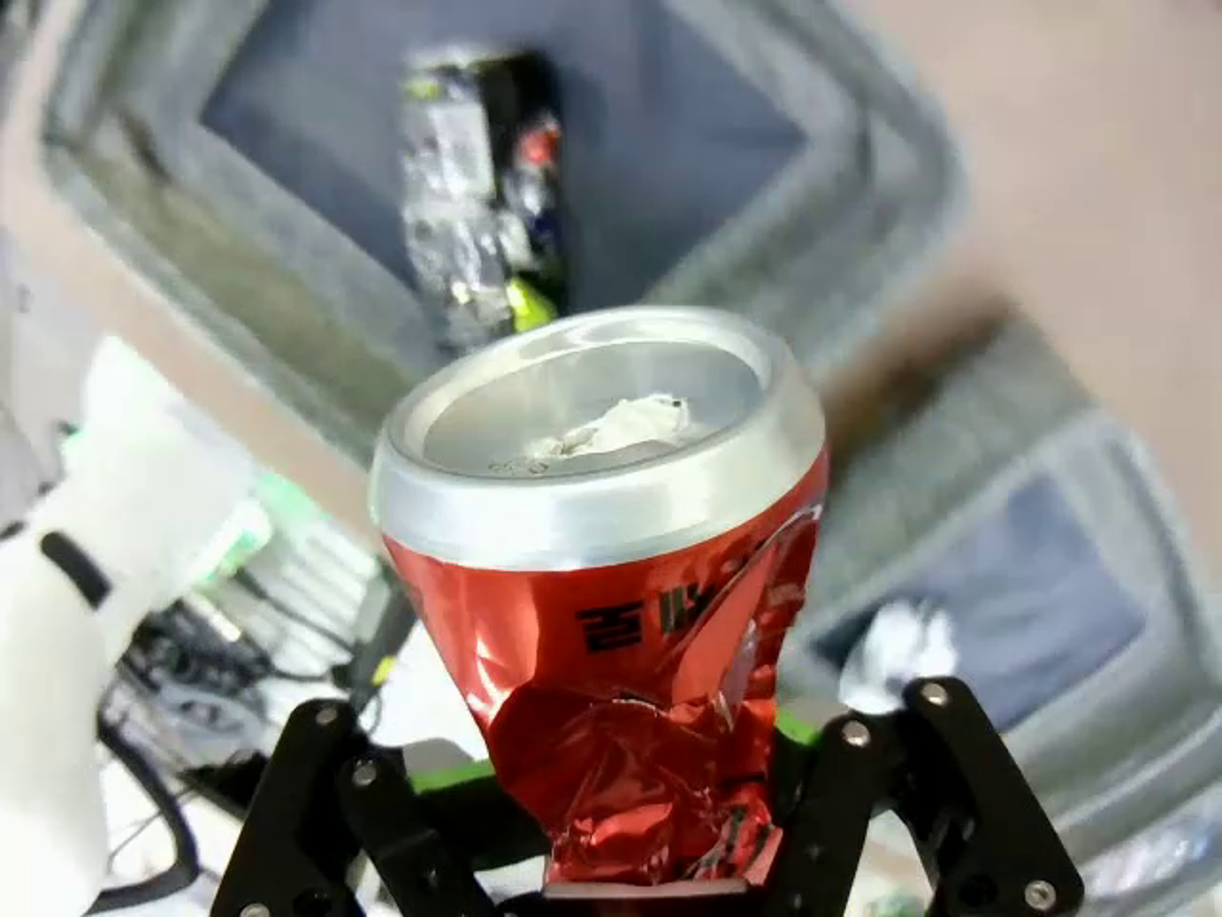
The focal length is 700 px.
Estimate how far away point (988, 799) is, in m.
0.08
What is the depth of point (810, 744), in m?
0.10
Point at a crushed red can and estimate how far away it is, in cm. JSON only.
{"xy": [600, 488], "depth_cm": 7.5}
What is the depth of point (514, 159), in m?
0.22
